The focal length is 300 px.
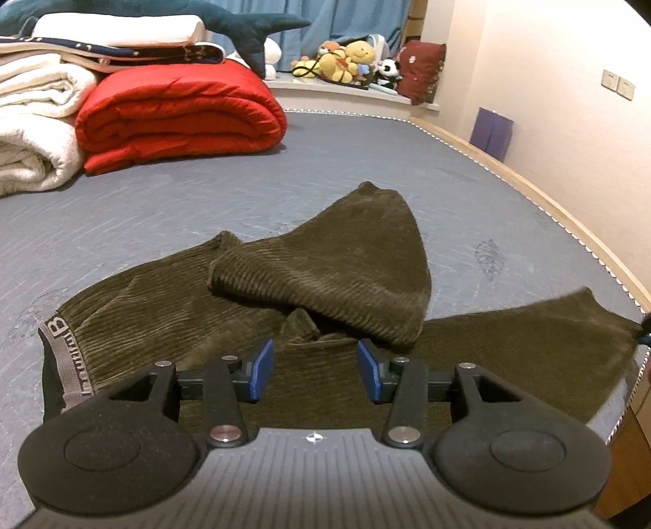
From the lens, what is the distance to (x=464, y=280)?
482mm

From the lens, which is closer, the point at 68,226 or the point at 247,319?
the point at 247,319

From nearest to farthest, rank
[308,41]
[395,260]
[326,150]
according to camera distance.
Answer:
[395,260]
[326,150]
[308,41]

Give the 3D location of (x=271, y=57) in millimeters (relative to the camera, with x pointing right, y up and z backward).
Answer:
(-191, 922, -1058)

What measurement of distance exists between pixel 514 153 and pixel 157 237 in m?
1.534

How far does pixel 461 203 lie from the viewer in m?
0.725

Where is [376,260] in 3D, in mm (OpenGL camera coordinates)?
(85, 19, -433)

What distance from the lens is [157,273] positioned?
38.0cm

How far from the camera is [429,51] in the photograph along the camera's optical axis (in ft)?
3.700

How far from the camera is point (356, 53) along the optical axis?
1.220 meters

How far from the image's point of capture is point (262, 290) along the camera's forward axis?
34.2cm

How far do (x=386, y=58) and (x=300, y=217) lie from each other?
56.20 inches

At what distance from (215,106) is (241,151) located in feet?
0.514

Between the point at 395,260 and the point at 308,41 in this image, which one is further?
the point at 308,41

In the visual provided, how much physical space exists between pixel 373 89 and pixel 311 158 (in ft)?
2.850

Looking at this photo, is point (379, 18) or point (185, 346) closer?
point (185, 346)

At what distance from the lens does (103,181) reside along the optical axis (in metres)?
0.596

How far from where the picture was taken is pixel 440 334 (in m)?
0.374

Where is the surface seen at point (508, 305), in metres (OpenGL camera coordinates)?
(0.327, -0.054, -0.445)

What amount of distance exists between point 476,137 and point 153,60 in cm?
136.0

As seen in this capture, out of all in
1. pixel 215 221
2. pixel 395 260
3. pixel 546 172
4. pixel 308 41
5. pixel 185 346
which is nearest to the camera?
pixel 185 346

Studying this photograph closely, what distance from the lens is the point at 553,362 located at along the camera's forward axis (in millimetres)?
351

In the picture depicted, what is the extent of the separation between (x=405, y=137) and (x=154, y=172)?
3.148 feet
